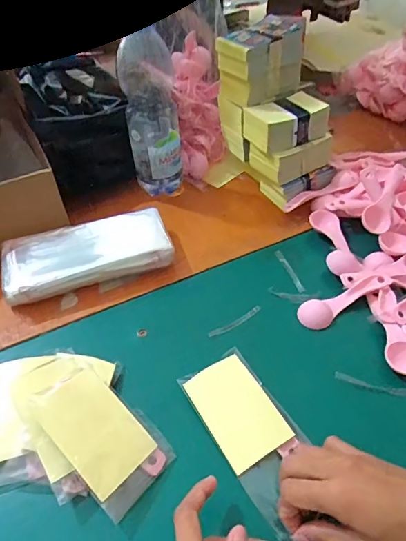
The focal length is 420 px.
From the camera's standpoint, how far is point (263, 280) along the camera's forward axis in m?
0.498

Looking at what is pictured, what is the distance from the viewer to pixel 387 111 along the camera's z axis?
0.737 meters

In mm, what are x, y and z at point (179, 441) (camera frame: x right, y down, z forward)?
(-20, 150, 371)

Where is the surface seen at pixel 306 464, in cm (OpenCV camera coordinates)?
(7.6, 14.3, 31.0)

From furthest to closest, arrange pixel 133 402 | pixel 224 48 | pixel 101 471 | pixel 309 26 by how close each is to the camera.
1. pixel 309 26
2. pixel 224 48
3. pixel 133 402
4. pixel 101 471

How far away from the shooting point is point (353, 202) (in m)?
0.533

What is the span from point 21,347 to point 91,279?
10.1 centimetres

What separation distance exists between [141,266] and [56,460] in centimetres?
22.5

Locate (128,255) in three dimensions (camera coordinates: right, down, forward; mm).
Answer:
(-85, -17, 486)

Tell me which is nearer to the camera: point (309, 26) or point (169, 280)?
point (169, 280)

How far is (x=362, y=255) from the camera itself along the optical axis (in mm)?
512

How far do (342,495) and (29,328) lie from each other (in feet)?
1.128

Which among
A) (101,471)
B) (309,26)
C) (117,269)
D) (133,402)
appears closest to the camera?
(101,471)

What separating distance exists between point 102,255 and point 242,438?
0.825 ft

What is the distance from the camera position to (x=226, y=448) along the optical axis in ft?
1.185

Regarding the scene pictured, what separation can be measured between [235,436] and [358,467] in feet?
0.355

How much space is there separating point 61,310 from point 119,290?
0.068 meters

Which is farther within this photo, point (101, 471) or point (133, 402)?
point (133, 402)

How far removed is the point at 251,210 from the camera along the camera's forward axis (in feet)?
1.932

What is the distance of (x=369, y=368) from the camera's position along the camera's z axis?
41.5 cm

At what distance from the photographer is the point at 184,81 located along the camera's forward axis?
627 millimetres

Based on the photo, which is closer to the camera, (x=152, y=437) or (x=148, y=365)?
(x=152, y=437)

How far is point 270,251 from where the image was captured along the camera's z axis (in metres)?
0.525
